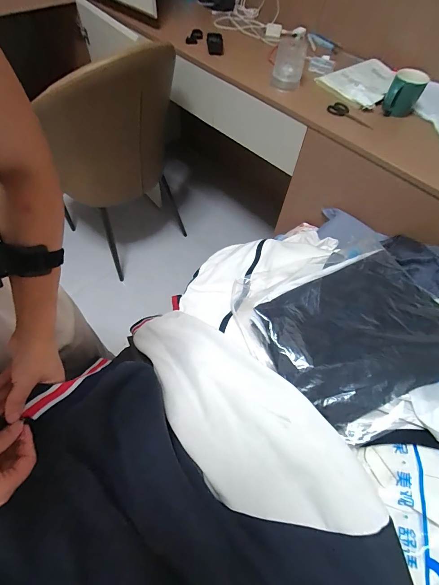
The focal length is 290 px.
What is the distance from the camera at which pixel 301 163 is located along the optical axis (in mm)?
899

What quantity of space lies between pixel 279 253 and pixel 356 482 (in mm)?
409

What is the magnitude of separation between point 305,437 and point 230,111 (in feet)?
3.240

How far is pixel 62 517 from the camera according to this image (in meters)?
0.385

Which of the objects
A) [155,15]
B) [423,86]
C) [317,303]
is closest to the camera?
[317,303]

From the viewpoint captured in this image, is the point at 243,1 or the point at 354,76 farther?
the point at 243,1

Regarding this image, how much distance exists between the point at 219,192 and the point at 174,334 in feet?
4.349

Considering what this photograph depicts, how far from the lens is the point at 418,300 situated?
0.534 meters

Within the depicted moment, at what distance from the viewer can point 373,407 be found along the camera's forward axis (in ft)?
1.366

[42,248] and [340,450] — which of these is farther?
[340,450]

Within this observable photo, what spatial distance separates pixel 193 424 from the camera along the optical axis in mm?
437

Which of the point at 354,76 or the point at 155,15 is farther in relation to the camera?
the point at 155,15

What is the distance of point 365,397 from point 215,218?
1510mm

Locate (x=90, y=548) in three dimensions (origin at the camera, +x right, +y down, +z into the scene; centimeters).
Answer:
(-16.9, 33.5, 37.6)

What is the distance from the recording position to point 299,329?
0.474 metres

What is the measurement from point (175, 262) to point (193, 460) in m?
1.180

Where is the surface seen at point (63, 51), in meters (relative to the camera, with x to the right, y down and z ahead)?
(-0.713, -1.103, 1.316)

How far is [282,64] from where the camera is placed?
0.815 m

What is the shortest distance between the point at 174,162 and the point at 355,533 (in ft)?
5.884

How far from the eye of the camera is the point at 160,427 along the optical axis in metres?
0.432

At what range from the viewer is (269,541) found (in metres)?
0.356

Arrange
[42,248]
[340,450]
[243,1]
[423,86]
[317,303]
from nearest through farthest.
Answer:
[42,248], [340,450], [317,303], [423,86], [243,1]

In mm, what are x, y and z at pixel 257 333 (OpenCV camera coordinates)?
(66, 69, 491)
